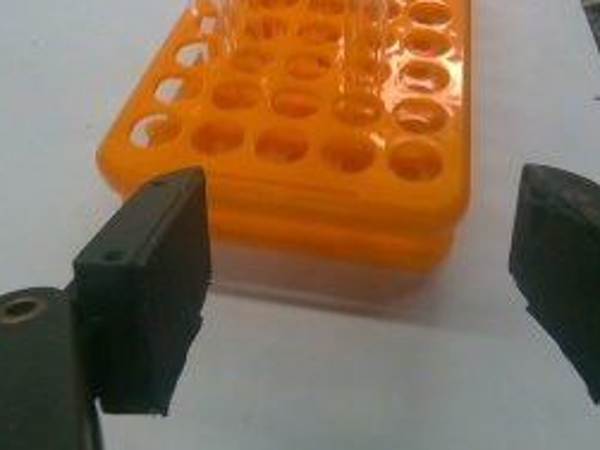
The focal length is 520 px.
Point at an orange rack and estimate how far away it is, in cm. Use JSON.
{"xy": [333, 159], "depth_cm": 17.8}
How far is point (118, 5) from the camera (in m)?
0.320
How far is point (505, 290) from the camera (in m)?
0.195
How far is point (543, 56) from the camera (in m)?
0.294
